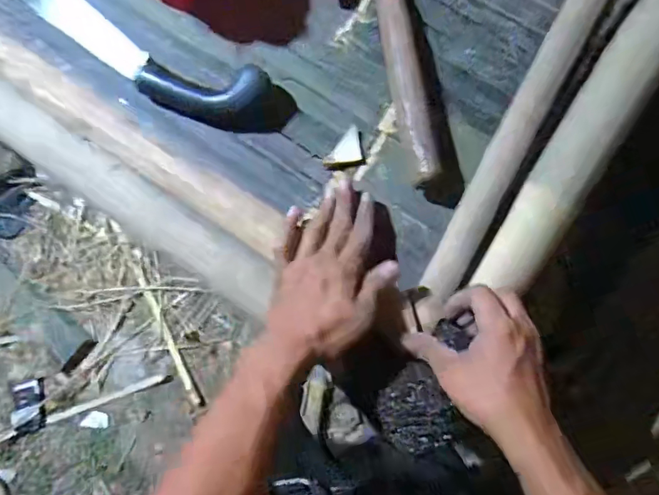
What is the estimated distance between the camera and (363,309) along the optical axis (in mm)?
393

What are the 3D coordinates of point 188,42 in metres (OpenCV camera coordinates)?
(-0.151, -0.220, 0.509)

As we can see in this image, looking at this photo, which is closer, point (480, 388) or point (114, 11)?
point (480, 388)

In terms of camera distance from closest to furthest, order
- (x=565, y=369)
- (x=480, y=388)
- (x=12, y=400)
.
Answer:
1. (x=480, y=388)
2. (x=565, y=369)
3. (x=12, y=400)

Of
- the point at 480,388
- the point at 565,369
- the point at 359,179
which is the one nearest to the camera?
the point at 480,388

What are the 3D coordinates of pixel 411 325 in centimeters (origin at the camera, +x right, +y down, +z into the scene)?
(7.7, 7.3, 44.2)

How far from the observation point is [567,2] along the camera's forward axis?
0.48 m

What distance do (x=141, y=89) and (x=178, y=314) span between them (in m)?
0.90

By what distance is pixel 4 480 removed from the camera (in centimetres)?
121.9

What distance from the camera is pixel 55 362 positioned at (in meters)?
1.29

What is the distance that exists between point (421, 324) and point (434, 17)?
1.080 ft

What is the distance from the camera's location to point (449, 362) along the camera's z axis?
39.4 centimetres

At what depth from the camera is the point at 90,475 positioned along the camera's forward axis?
1243 millimetres

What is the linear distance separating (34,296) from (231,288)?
109.8 cm

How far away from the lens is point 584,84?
19.65 inches

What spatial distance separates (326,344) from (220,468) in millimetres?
124

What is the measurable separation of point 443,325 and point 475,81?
25.9 cm

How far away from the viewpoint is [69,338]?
4.255ft

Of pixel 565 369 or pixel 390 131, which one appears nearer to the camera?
pixel 390 131

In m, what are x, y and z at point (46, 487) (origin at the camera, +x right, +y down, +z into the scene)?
(-0.737, 0.625, 1.239)

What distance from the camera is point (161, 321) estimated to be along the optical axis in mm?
1285

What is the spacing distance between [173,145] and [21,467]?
46.94 inches

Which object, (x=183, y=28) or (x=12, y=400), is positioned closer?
(x=183, y=28)
